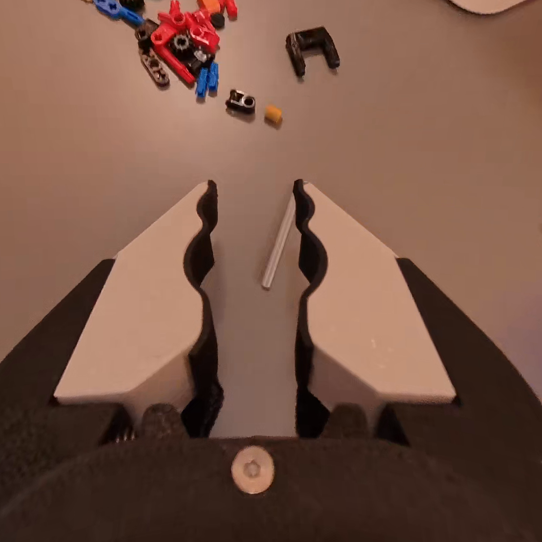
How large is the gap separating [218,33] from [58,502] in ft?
0.691

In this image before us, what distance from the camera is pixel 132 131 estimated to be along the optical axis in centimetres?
17.5

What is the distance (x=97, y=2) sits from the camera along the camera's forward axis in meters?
0.171

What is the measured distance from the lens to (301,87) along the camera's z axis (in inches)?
7.48

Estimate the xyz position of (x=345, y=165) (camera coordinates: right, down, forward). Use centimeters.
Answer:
(4.0, -5.9, 19.2)

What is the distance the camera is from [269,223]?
185mm

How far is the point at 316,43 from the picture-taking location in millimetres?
187

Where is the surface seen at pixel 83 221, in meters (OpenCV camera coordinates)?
(-0.092, -0.025, 0.170)

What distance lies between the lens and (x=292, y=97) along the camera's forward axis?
0.189 m

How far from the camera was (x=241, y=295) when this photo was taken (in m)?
0.181

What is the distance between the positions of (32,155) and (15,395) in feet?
0.492

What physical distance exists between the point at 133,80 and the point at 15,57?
6.1 cm

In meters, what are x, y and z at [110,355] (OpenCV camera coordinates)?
(-0.031, 0.015, 0.071)

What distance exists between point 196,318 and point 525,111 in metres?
0.237

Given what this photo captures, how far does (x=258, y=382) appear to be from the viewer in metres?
0.181

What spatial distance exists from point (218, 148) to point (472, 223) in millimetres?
144

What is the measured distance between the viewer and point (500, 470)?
0.059 m
